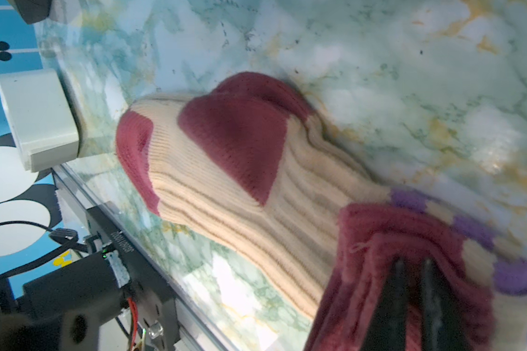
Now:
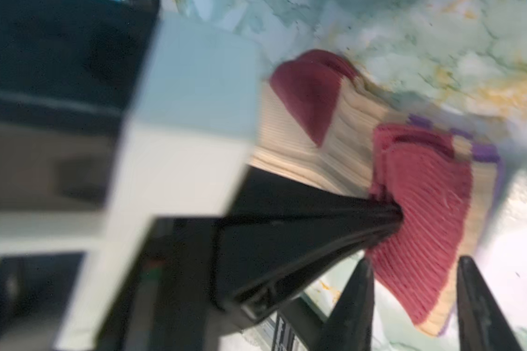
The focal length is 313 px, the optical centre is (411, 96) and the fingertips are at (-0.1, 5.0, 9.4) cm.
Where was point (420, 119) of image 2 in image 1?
[408, 199]
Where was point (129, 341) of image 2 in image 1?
out of view
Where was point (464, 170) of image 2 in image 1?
[481, 303]
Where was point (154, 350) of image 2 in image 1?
out of view
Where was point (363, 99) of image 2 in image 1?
[320, 156]
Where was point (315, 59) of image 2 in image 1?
[247, 91]
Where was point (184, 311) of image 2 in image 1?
out of view
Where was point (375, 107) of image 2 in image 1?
[339, 171]
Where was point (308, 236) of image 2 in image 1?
out of view
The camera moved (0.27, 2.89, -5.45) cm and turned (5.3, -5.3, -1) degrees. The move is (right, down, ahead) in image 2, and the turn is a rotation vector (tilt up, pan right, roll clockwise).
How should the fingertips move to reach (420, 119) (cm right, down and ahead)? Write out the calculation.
Match in image 1: (408, 199)
Lens distortion: small
Corrected for the turn = (408, 199) rotated by (-5.3, 5.3, 1) degrees = (435, 233)
Disparity in y = 233 - 119 = 114 px
Pixels from centre = 233 - 96 = 137 px
Depth = (focal length × move down - pixels from centre × move ahead) / disparity = (313 × 2.89 - 137 × (-5.45)) / 114 = (904.57 - (-746.65)) / 114 = 1651.22 / 114 = 14.5 cm
Right of the camera = (x - centre x) × depth / focal length = (420 - 411) × 14.5 / 313 = 0.4 cm
Down from the camera = (y - centre y) × depth / focal length = (119 - 96) × 14.5 / 313 = 1.1 cm
From the fingertips = (right, down, depth) - fingertips = (0.4, 1.1, 14.5) - (-0.1, 5.0, 9.4) = (0.5, -3.9, 5.1) cm
Between the fingers? no
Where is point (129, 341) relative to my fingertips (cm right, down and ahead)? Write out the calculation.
Match in image 1: out of view, so can't triangulate
Depth ≈ 8.7 cm
Right of the camera ≈ -7.9 cm
Down from the camera ≈ 6.4 cm
From the fingertips = (right, down, depth) - fingertips = (-7.9, 6.4, 8.7) - (-0.1, 5.0, 9.4) = (-7.8, 1.4, -0.7) cm
Between the fingers? no
